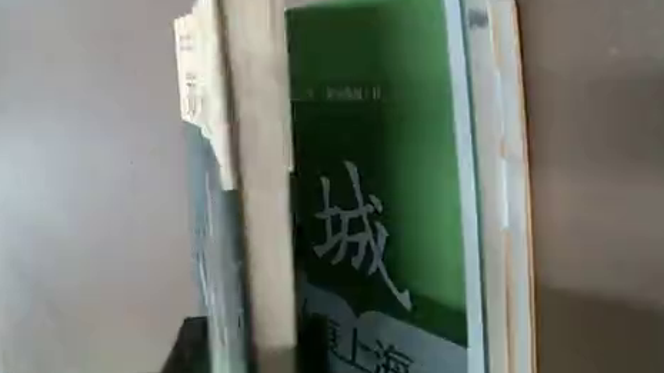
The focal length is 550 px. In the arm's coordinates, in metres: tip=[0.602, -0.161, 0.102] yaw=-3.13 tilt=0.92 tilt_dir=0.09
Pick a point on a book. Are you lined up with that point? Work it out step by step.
Book: pixel (239, 160)
Where the gripper would land if it went straight down: (396, 286)
Gap right in the image: about 0.015 m (as if seen from straight overhead; perspective puts the point's pixel left of the landing spot)
Gap up in the image: about 0.056 m
Image right, in the arm's axes = (cos(yaw), sin(yaw)) = (cos(-3.13), sin(-3.13)) = (-1.000, -0.012)
Image up, in the arm's axes = (-sin(yaw), cos(yaw)) = (0.012, -1.000)
Move = gap right * image right + gap up * image up = 0.015 * (-1.000, -0.012) + 0.056 * (0.012, -1.000) = (-0.014, -0.056) m
Goal = tip + move = (0.602, -0.161) + (-0.014, -0.056) = (0.588, -0.217) m
Length of the move = sqrt((-0.014)^2 + (-0.056)^2) = 0.058 m
Lined up (within 0.02 m)? 0.058 >= 0.02, so no
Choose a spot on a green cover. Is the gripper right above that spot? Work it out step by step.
Green cover: pixel (377, 160)
Where the gripper would land if it went straight down: (396, 286)
Gap right in the image: about -0.009 m
Gap up in the image: about 0.043 m
Image right, in the arm's axes = (cos(yaw), sin(yaw)) = (cos(-3.13), sin(-3.13)) = (-1.000, -0.012)
Image up, in the arm's axes = (-sin(yaw), cos(yaw)) = (0.012, -1.000)
Move = gap right * image right + gap up * image up = -0.009 * (-1.000, -0.012) + 0.043 * (0.012, -1.000) = (0.010, -0.043) m
Goal = tip + move = (0.602, -0.161) + (0.010, -0.043) = (0.612, -0.204) m
Length of the move = sqrt(0.010^2 + (-0.043)^2) = 0.044 m
Lined up (within 0.02 m)? 0.044 >= 0.02, so no
